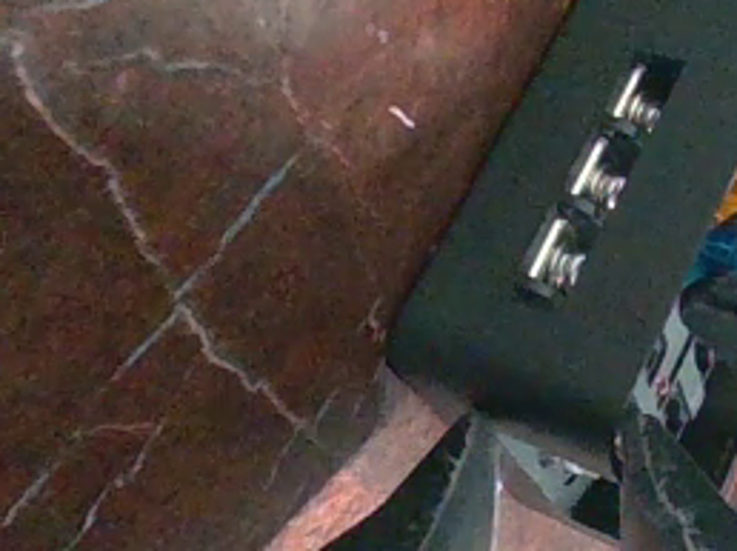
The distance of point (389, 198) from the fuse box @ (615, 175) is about 3.3 centimetres.
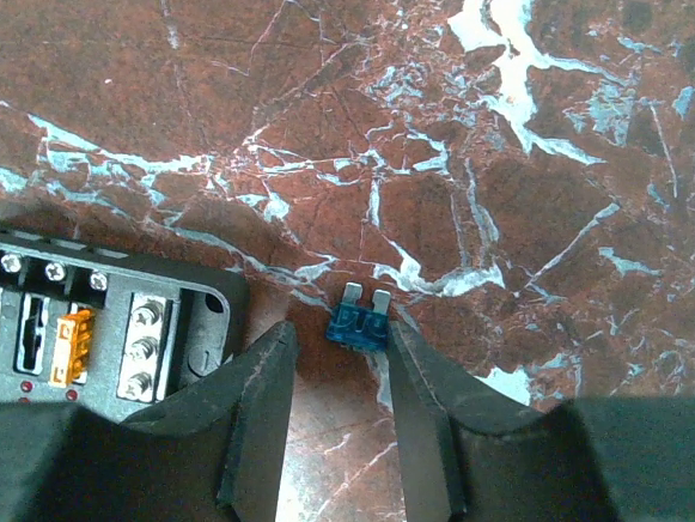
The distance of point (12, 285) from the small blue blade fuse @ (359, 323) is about 9.8 centimetres.
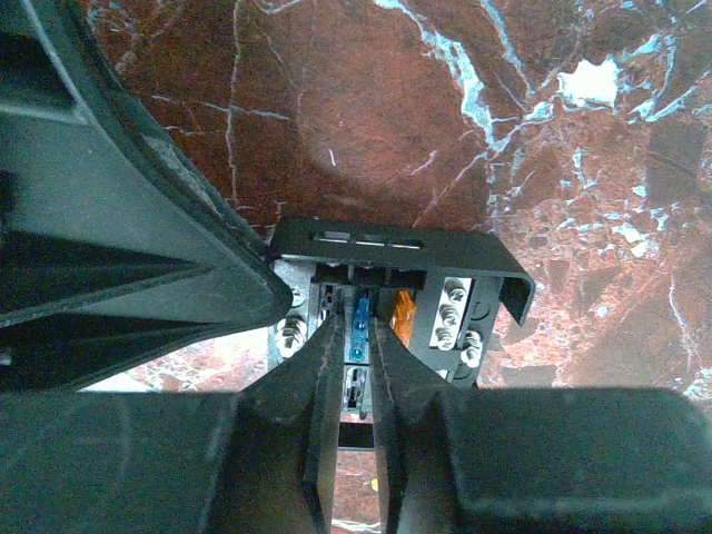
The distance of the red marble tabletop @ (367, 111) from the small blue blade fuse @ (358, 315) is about 6.7 centimetres.
